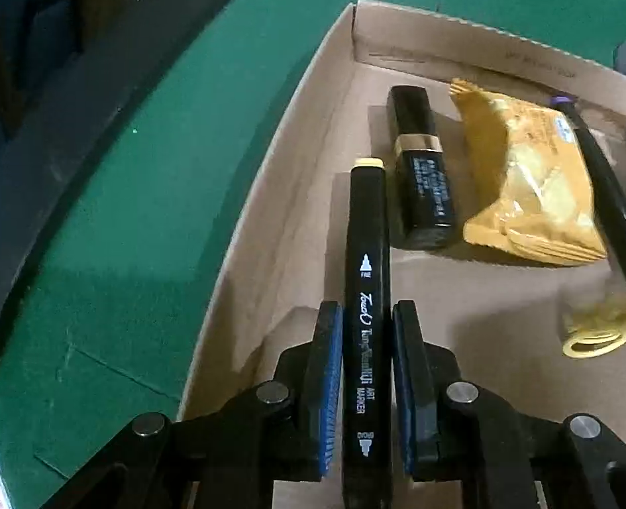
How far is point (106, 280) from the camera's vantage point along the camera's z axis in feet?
0.464

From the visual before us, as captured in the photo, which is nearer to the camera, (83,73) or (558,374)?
(558,374)

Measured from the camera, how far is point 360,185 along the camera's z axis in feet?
0.465

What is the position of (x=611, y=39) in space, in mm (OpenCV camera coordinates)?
(240, -171, 232)

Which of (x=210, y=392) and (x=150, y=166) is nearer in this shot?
(x=210, y=392)

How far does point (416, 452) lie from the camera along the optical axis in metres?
0.067

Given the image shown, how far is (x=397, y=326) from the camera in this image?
10.5 centimetres

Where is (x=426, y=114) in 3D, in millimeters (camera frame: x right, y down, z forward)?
(46, -56, 154)

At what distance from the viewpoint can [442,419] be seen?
7.4 centimetres

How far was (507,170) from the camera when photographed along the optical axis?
0.429 feet

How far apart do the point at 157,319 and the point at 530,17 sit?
302 mm

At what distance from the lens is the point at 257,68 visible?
190 mm

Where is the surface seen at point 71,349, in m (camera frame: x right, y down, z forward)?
(-0.090, 0.037, 0.130)

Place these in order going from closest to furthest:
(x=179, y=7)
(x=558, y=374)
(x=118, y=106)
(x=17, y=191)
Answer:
(x=558, y=374) < (x=17, y=191) < (x=118, y=106) < (x=179, y=7)

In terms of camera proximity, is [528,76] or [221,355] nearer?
[221,355]

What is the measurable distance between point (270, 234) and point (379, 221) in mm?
36

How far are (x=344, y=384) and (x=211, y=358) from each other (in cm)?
3.7

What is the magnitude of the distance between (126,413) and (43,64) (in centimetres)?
32.4

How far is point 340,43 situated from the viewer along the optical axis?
15.9 cm

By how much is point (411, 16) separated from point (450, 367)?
0.162 m

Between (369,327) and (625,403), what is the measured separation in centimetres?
11.0

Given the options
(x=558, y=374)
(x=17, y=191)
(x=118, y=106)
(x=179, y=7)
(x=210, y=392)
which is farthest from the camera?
(x=179, y=7)

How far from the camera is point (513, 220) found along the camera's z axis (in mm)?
129
